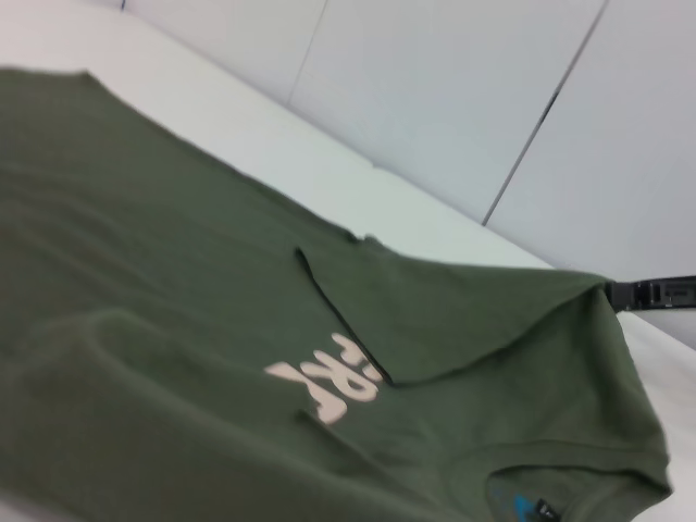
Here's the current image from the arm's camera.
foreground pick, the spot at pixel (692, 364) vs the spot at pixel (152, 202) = spot at pixel (152, 202)
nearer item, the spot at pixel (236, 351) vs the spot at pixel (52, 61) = spot at pixel (236, 351)
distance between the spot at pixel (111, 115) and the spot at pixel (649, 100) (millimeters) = 622
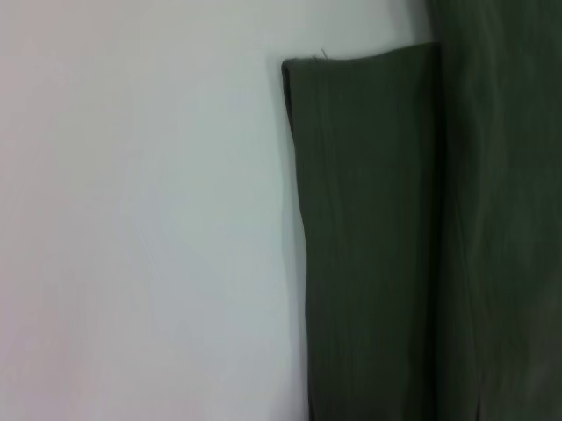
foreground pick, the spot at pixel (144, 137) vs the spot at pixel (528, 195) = spot at pixel (144, 137)
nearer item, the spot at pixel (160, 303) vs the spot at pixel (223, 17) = spot at pixel (160, 303)
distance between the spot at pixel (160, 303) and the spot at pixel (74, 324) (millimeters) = 27
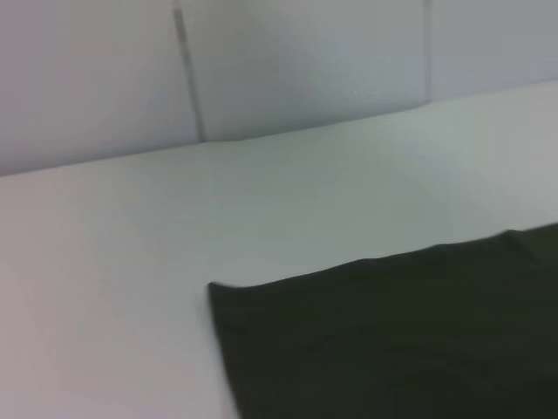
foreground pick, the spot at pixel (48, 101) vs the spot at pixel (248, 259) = spot at pixel (248, 259)
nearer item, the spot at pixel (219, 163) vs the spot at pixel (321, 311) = spot at pixel (321, 311)
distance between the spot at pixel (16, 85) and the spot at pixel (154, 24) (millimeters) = 202
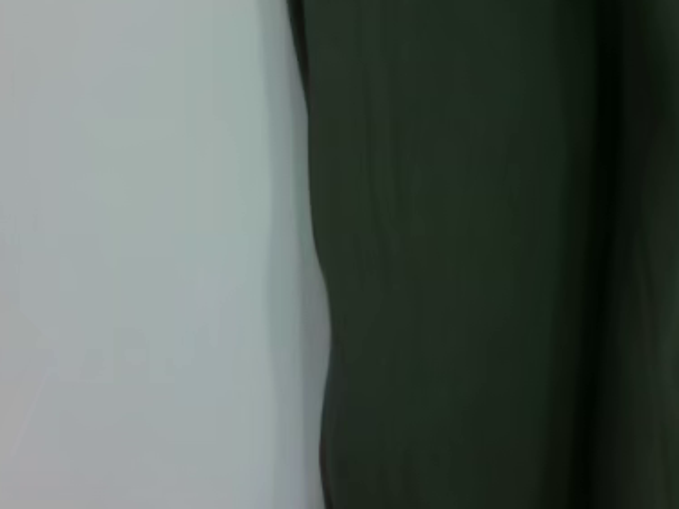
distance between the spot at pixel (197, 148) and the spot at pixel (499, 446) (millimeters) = 80
